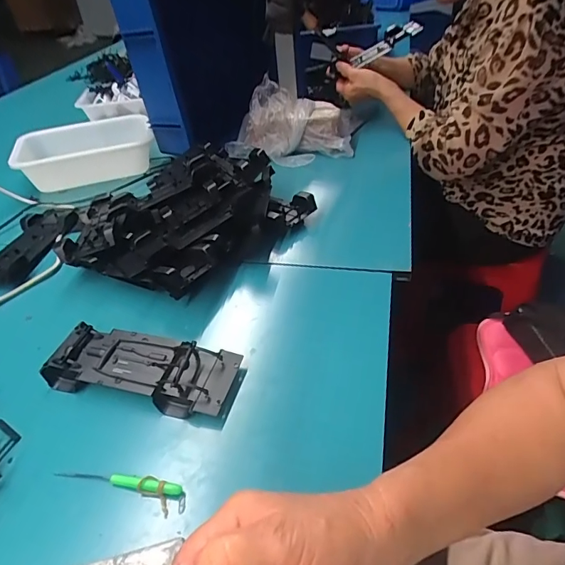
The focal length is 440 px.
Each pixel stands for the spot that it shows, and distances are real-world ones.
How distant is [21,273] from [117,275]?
6.08 inches

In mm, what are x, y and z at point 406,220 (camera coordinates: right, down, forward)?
(256, -128, 902)

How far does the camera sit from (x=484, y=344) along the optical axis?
774mm

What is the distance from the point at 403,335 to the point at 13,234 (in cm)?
94.6

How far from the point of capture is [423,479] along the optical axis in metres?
0.267

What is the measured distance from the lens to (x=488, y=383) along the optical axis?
0.702 metres

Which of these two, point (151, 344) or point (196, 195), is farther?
point (196, 195)

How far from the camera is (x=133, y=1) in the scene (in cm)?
66.1

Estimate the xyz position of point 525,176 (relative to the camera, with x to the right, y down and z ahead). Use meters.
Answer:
(0.496, -0.217, 0.893)

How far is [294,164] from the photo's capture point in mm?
819

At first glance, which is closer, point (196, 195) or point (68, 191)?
point (196, 195)

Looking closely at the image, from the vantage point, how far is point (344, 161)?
0.832m

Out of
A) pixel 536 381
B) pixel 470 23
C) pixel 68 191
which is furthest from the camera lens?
pixel 470 23

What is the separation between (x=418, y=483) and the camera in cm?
26.4

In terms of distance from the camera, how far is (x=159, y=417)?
0.411 meters

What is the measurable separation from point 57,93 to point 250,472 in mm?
1470

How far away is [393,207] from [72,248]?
61.1 cm

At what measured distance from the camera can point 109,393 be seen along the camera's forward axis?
0.433m

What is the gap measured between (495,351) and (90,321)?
647 mm

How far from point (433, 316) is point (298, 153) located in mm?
599

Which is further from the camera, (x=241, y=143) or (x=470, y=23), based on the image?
(x=470, y=23)

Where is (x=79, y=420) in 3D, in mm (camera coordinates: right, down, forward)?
(-194, 131, 417)

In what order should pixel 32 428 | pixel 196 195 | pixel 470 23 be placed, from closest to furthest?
pixel 32 428 → pixel 196 195 → pixel 470 23
